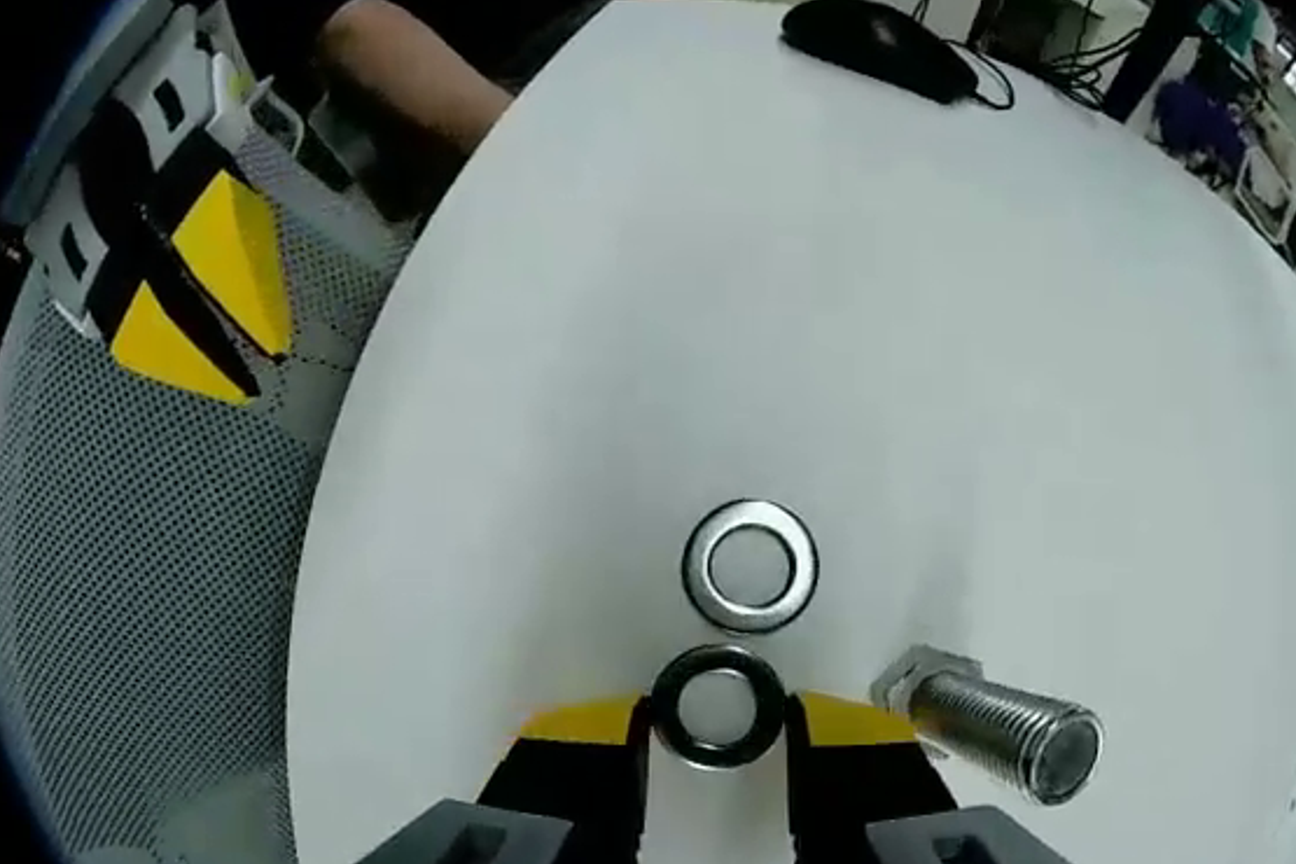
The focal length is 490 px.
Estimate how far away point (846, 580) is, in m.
0.130
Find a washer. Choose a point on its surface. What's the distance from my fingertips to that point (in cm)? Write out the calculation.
Where the fingertips would meet: pixel (740, 682), depth ≈ 12.8 cm
Washer: pixel (741, 617), depth ≈ 12.8 cm
Ahead = object depth - fingertip depth = 12.8 - 12.8 = 0.0 cm
Right of the fingertips ≈ 0.0 cm
Down from the fingertips ≈ -1.9 cm
Distance = √(ahead² + right² + down²) = √(0.0² + 0.0² + (-1.9)²) = 1.9 cm
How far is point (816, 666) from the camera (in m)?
0.125
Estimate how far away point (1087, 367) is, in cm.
14.2
